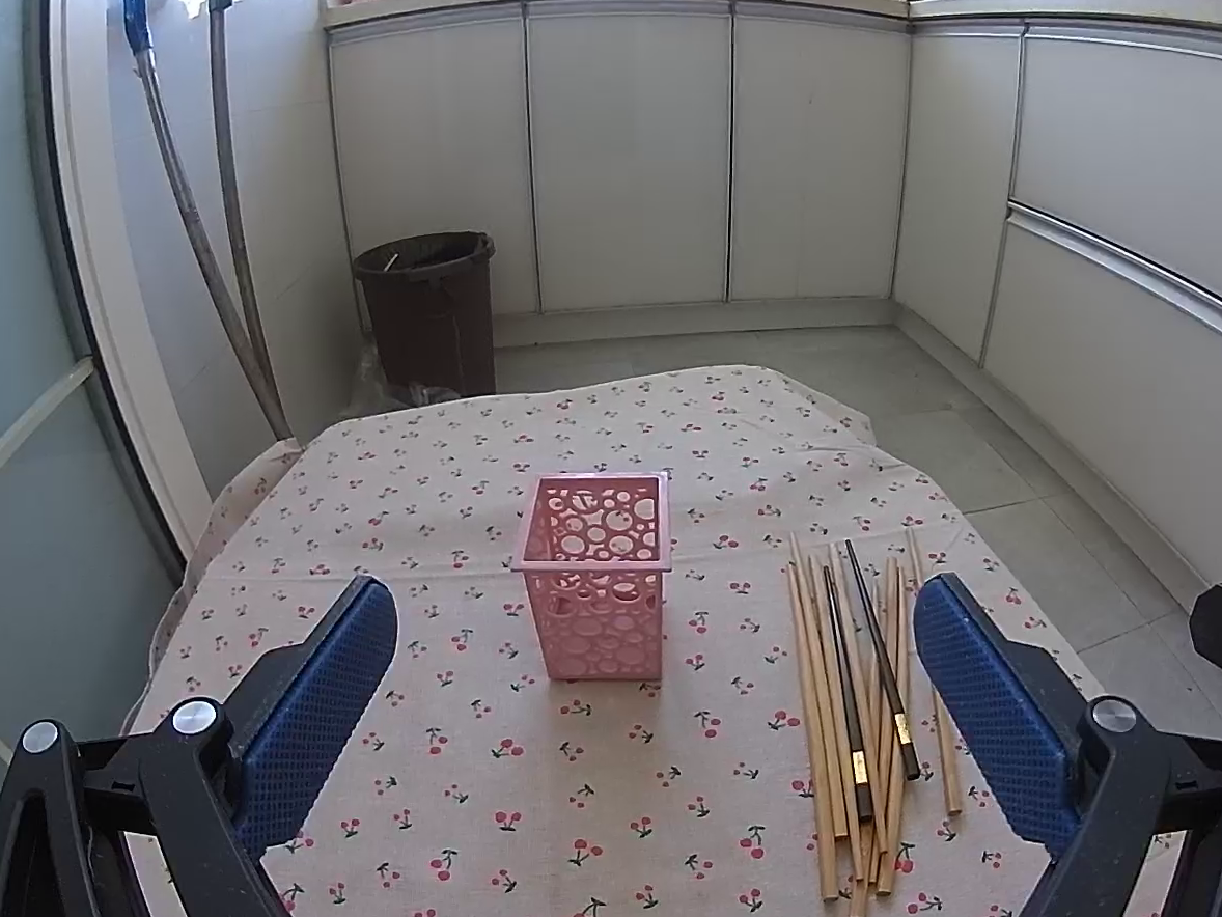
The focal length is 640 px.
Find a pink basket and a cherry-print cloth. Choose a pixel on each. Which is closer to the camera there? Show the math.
Pink basket: pixel (581, 615), depth ≈ 31.6 cm
Cherry-print cloth: pixel (633, 821), depth ≈ 26.7 cm
Compare the depths: 26.7 < 31.6
Answer: cherry-print cloth
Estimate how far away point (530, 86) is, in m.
1.106
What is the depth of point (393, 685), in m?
0.335
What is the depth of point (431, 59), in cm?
104.5
